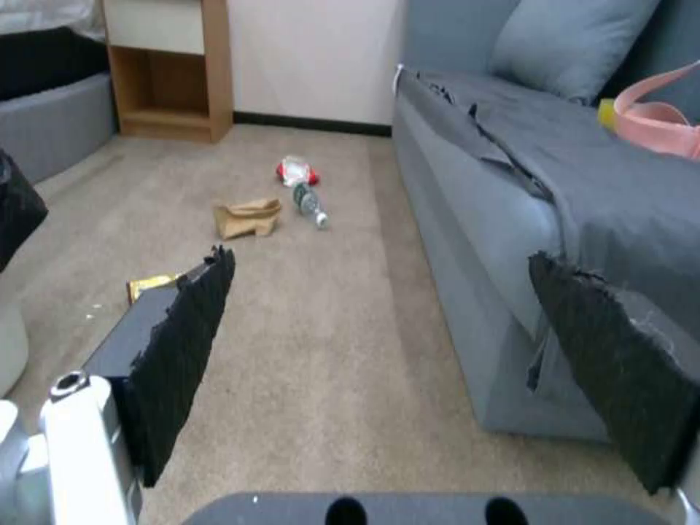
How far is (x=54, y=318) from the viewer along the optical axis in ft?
2.222

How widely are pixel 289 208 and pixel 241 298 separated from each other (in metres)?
0.413

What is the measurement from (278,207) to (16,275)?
23.44 inches

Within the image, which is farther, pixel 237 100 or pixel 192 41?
pixel 237 100

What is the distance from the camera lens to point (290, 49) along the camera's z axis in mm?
1714

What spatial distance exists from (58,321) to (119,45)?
109.6 cm

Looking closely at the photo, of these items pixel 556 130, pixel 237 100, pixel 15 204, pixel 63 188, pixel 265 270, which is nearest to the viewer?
pixel 15 204

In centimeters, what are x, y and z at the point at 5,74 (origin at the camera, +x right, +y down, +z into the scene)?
(-101.0, -41.7, 103.6)

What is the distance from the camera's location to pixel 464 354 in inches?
25.33

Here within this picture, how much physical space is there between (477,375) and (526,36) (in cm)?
104.1

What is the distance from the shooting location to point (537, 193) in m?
0.442

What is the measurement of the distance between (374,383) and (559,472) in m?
0.299

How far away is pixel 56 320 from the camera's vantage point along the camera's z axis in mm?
674

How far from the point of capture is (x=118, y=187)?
1.149 meters

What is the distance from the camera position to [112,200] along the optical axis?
1.076 meters

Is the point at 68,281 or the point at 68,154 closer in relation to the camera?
the point at 68,281

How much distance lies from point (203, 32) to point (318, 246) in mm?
913

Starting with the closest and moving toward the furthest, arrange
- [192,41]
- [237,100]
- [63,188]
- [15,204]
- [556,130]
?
1. [15,204]
2. [556,130]
3. [63,188]
4. [192,41]
5. [237,100]

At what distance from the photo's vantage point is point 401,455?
1.733 feet

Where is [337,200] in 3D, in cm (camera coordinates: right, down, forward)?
(-4.5, -16.4, 121.9)

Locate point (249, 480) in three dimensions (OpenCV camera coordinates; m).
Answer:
(-0.138, 0.222, 0.481)

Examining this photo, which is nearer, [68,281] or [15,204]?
[15,204]

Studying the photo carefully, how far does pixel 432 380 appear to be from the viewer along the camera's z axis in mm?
643
